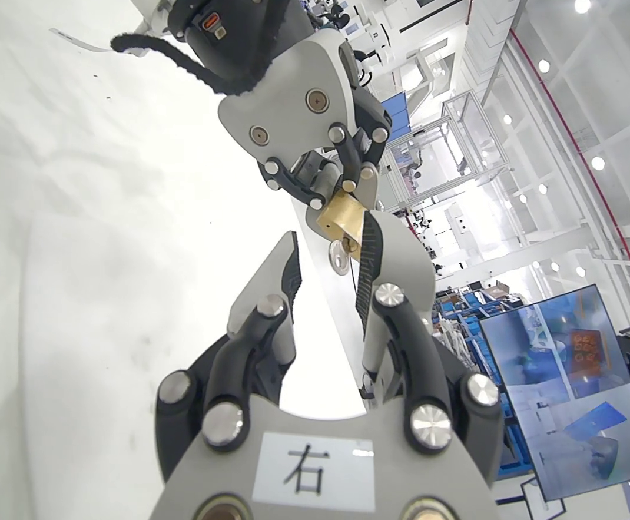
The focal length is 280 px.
Q: Judge whether the surface at (101,337) lies more than 8.3 centimeters away from the camera. Format: JSON
A: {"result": true}
Q: Do you think the surface at (54,499) or the surface at (107,55) is closer to the camera? Format: JSON
A: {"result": "surface at (54,499)"}
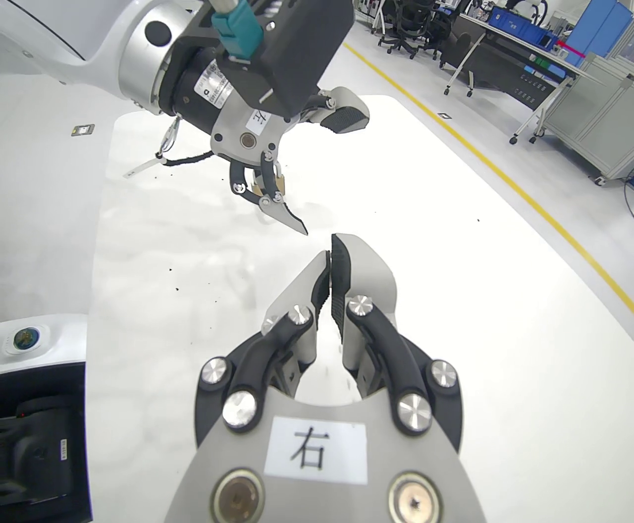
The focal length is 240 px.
Q: Judge whether the surface at (403,35) lies more than 200 centimeters away from the camera. Format: JSON
A: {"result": true}
Q: Do you think the surface at (136,49) or the surface at (414,14) is closer to the camera? Format: JSON
A: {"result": "surface at (136,49)"}
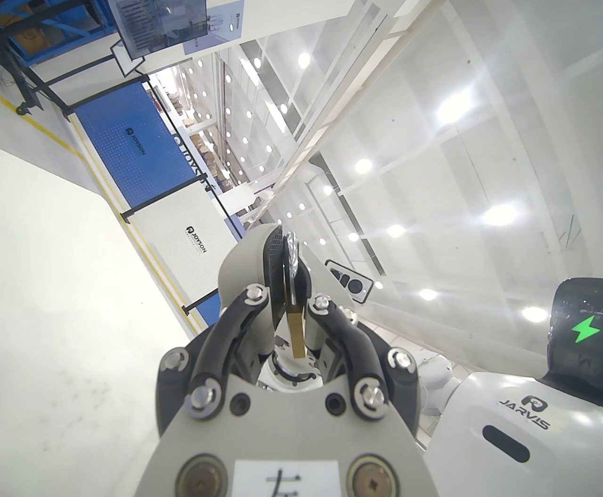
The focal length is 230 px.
Q: Judge whether the lock at (297,334) lies more than 30 centimeters away from the camera. Format: JSON
A: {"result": false}
Q: Do you think the surface at (344,451) or the surface at (94,417) is closer to the camera? Format: JSON
A: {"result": "surface at (344,451)"}
